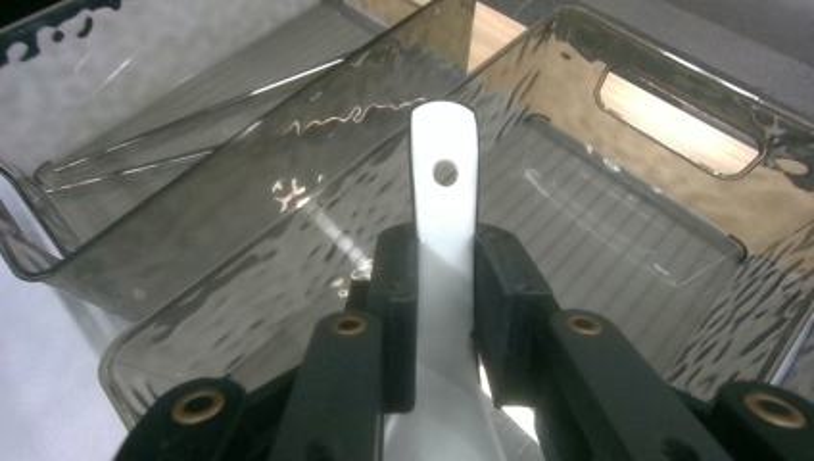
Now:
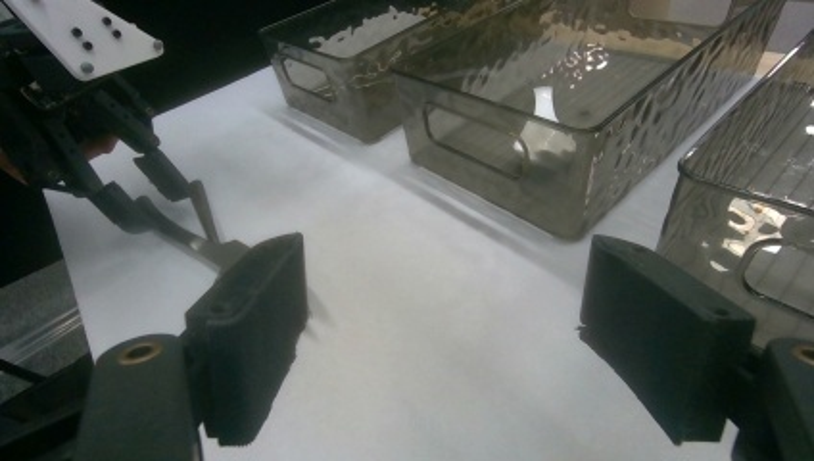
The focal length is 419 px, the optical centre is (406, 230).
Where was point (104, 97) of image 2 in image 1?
out of view
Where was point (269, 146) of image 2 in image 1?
out of view
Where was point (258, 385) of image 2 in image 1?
on the gripper
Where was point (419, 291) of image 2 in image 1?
out of view
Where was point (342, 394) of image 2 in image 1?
out of view
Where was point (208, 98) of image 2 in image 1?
out of view
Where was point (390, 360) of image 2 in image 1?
out of view
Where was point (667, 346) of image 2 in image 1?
on the gripper
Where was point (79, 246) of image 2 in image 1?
out of view
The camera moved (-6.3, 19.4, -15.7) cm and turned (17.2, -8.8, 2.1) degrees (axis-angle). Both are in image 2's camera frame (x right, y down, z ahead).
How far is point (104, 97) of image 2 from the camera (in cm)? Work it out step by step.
In image 1: out of view, so can't triangulate
Depth by eye ≈ 27.7 cm
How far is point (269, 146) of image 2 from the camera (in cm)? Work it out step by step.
In image 1: out of view, so can't triangulate
Depth by eye ≈ 39.1 cm
